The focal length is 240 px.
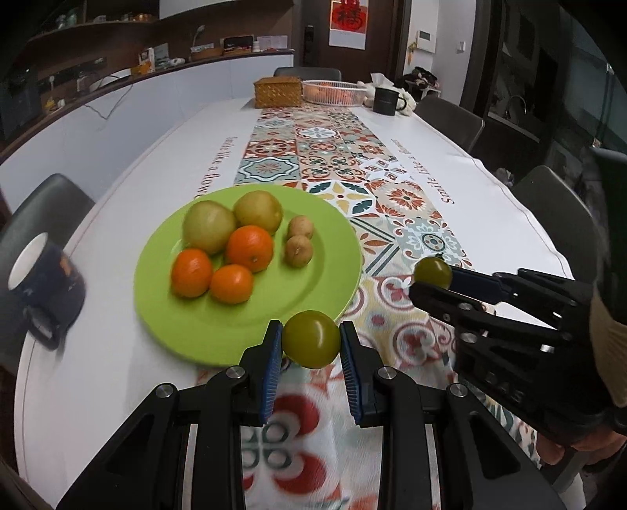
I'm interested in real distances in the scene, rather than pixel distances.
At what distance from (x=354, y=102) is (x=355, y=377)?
915 millimetres

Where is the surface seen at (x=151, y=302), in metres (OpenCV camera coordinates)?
(-0.137, 0.031, 0.173)

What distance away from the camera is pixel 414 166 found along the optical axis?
40.2 cm

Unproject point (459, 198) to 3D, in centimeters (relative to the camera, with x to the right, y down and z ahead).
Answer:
(25.3, -11.6, 34.1)

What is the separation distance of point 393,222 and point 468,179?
0.294 meters

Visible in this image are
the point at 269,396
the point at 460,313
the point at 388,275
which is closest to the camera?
the point at 269,396

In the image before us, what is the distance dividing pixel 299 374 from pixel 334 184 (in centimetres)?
26.2

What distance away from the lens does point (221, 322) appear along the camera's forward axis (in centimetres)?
17.9

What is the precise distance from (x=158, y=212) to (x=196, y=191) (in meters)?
0.065

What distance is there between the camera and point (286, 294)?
202 mm

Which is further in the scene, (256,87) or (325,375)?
(256,87)

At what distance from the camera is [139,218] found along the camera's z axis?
0.277 m

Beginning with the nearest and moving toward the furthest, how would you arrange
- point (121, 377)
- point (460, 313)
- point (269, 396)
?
point (269, 396) → point (460, 313) → point (121, 377)

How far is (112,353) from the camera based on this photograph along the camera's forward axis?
0.506 feet

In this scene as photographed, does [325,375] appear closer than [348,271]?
Yes

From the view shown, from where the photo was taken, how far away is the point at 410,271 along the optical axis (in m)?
0.230

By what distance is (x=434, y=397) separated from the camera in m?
0.068

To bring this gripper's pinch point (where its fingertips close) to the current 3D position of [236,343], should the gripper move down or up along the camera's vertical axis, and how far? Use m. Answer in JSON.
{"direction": "down", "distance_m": 0.020}

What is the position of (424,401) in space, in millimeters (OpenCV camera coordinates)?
(39, 46, 66)

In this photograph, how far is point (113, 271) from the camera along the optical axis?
0.214 metres

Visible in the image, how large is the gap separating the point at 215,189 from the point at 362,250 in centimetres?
22.6

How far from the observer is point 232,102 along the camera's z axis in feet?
2.546

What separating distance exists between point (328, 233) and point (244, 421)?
0.196 metres

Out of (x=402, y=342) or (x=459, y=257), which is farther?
(x=459, y=257)

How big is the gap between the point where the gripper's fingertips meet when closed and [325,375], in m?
0.056

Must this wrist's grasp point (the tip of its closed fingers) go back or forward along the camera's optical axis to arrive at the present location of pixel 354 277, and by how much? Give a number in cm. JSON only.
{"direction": "forward", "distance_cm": 6.7}

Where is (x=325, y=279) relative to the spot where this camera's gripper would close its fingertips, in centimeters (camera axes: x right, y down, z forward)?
(1.2, -2.4, 7.4)
